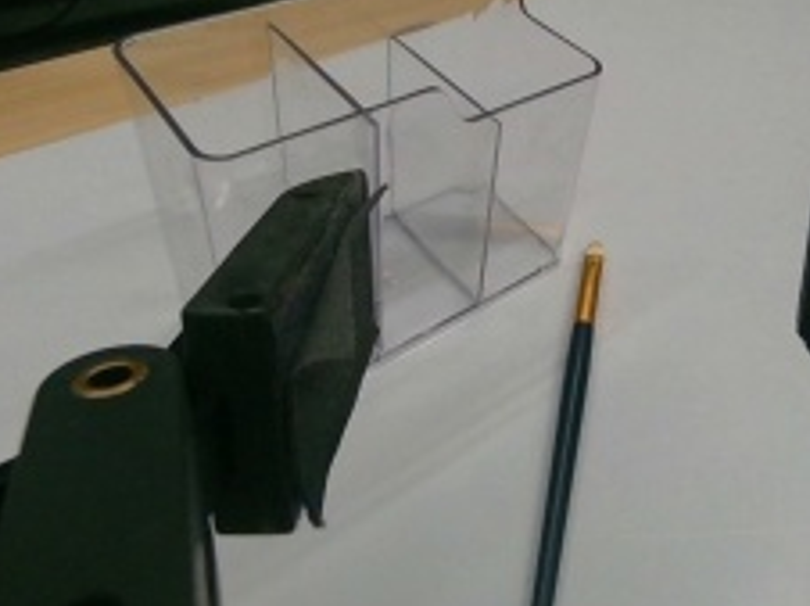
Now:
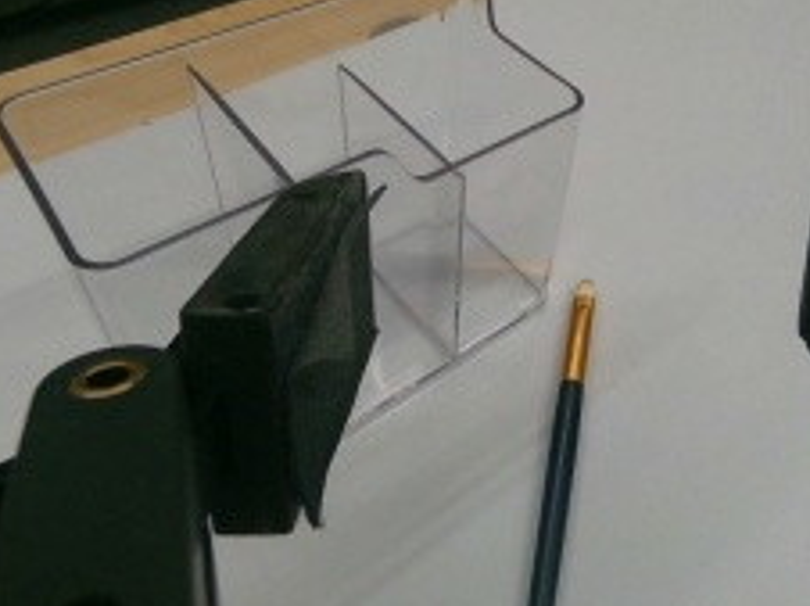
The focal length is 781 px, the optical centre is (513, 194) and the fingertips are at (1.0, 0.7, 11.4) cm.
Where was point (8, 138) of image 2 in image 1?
[131, 68]
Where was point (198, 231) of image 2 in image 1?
[289, 139]
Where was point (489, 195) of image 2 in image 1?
[512, 163]
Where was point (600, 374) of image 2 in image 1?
[608, 319]
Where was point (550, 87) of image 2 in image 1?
[572, 57]
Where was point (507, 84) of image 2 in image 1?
[534, 53]
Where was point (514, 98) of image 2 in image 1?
[541, 64]
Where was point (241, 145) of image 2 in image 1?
[314, 81]
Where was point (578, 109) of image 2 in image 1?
[597, 75]
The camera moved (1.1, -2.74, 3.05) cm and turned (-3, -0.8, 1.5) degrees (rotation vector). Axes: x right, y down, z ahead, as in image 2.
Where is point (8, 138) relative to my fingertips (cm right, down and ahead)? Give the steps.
In image 1: (131, 68)
Lens distortion: small
Corrected for the turn = (131, 68) rotated by (3, 0.8, -1.5) degrees = (137, 37)
Disparity in x = 137 - 8 = 129 px
Pixels from centre = 137 - 513 = -376 px
Depth = (focal length × move right - pixels from centre × move ahead) / disparity = (781 × 1.1 - (-376) × 3.05) / 129 = (859.1 - (-1146.8)) / 129 = 2005.9 / 129 = 15.5 cm
Right of the camera = (x - centre x) × depth / focal length = (8 - 513) × 15.5 / 781 = -10.0 cm
Down from the camera = (y - centre y) × depth / focal length = (138 - 194) × 15.5 / 781 = -1.1 cm
From the fingertips = (right, down, depth) - fingertips = (-10.0, -1.1, 15.5) - (1.0, 0.7, 11.4) = (-11.0, -1.8, 4.1) cm
Would closing now pinch that exact spot? no
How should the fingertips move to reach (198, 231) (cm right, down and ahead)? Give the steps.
In image 1: (289, 139)
Lens distortion: small
Corrected for the turn = (289, 139) rotated by (3, 0.8, -1.5) degrees = (298, 104)
Disparity in y = 104 - 231 = -127 px
Pixels from centre = 104 - 194 = -90 px
Depth = (focal length × move down - pixels from centre × move ahead) / disparity = (781 × (-2.74) - (-90) × 3.05) / (-127) = (-2139.94 - (-274.5)) / (-127) = -1865.44 / (-127) = 14.7 cm
Right of the camera = (x - centre x) × depth / focal length = (198 - 513) × 14.7 / 781 = -5.9 cm
Down from the camera = (y - centre y) × depth / focal length = (231 - 194) × 14.7 / 781 = 0.7 cm
From the fingertips = (right, down, depth) - fingertips = (-5.9, 0.7, 14.7) - (1.0, 0.7, 11.4) = (-6.9, 0.0, 3.3) cm
Would closing now pinch that exact spot? no
